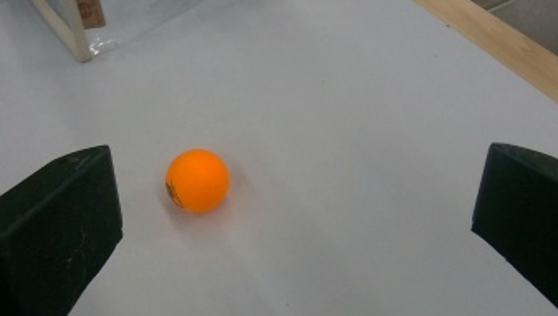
### Is it more than 100 mm from the camera to the orange ball at [199, 181]?
yes

### Tell me the distance between the camera and the spot at pixel [191, 189]. In millimetres, please. Roughly is fine.
213

### distance from camera to the spot at pixel [226, 91], in millimetres? Roughly is fine.
301

### How much more distant than the spot at pixel [553, 268] is the spot at pixel [365, 242], in millimetres? Roughly is fine.
165

### I need to know if the spot at pixel [295, 204] is closer than 150 mm to the camera.
no

### depth check: the spot at pixel [530, 48] vs the spot at pixel [148, 116], which is farther
spot at pixel [530, 48]

